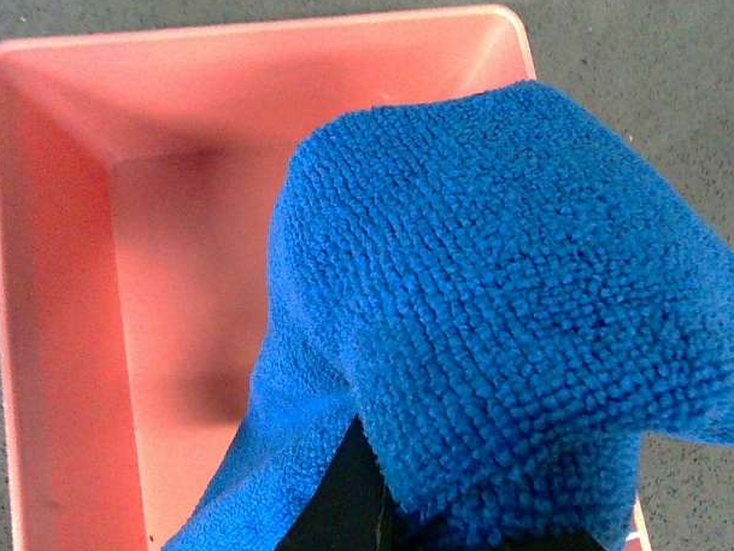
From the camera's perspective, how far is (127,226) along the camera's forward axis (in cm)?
29.6

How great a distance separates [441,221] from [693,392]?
40 millimetres

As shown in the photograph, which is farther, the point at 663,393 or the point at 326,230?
the point at 326,230

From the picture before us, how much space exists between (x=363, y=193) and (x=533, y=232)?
0.028 meters

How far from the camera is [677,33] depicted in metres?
0.390

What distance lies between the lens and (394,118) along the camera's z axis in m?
0.091

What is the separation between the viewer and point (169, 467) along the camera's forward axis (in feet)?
0.900

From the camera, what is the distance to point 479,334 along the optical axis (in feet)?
0.214

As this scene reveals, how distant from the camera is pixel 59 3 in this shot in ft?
1.049

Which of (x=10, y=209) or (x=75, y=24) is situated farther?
(x=75, y=24)

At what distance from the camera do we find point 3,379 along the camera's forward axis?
181 millimetres

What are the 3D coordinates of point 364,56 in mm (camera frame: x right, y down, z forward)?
(-1, -111, 243)

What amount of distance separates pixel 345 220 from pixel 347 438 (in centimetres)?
3.5

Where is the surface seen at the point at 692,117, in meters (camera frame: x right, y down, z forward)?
(0.254, -0.124, 0.376)

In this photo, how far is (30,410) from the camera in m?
0.189

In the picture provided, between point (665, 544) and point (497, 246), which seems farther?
point (665, 544)

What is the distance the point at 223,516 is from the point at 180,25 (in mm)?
328

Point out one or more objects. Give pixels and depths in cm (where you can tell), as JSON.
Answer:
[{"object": "bright blue towel", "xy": [493, 298], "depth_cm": 6.7}, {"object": "pink bin", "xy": [58, 298]}]
